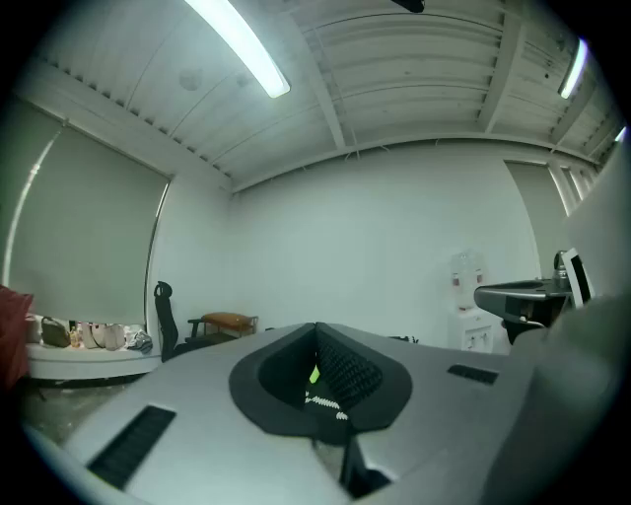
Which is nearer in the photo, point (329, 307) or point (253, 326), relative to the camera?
point (329, 307)

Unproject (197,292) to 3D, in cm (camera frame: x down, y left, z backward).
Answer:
(57.7, 153.4, -164.1)

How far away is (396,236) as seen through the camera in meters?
1.37

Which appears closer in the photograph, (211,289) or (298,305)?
(298,305)

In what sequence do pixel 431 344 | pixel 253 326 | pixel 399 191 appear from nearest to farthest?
pixel 431 344, pixel 399 191, pixel 253 326

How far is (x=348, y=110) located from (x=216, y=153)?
179.7 cm

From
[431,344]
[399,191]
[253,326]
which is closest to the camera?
[431,344]

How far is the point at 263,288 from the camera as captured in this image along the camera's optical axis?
5.948ft

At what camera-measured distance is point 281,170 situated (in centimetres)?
192.3

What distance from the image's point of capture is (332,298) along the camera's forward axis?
1.49m

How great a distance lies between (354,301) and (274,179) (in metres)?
2.03

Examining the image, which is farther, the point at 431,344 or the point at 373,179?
the point at 373,179

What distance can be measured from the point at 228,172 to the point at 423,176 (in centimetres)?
274.8

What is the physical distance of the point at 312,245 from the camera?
5.546 feet

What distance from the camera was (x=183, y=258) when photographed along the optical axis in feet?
5.02

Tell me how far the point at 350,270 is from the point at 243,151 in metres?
2.07

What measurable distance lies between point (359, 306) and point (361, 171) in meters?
1.53

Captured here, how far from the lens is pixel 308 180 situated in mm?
1907

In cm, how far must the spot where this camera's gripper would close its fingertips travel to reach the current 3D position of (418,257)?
151.1

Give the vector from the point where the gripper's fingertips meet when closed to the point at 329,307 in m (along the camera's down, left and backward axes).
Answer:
(0.550, -0.153, -1.368)

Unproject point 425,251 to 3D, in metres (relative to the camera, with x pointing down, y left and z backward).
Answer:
(0.021, -1.063, -1.240)

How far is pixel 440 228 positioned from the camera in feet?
3.98

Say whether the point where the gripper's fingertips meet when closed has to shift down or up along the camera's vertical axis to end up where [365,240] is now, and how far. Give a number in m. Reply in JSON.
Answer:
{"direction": "up", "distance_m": 0.142}

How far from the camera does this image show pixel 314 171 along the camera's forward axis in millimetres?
1907

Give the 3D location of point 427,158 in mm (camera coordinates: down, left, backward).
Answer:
(-1075, -1341, -1362)

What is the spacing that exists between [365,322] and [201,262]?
7.022ft

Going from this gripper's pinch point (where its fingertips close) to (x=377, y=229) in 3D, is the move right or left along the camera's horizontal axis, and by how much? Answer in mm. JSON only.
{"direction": "right", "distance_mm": 636}
